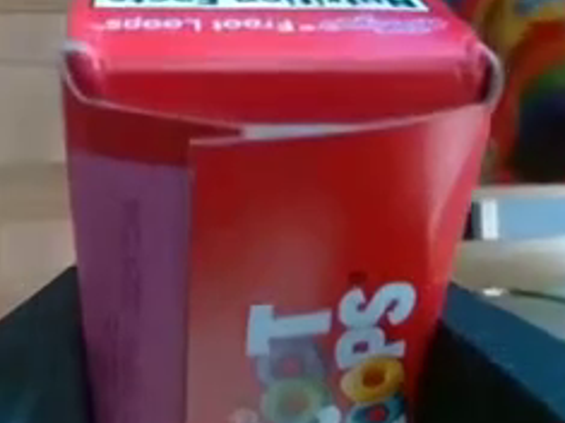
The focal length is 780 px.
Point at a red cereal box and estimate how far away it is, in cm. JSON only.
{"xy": [277, 78], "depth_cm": 6.7}
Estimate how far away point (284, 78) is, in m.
0.067
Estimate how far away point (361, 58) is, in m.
0.068
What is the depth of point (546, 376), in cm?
7.1
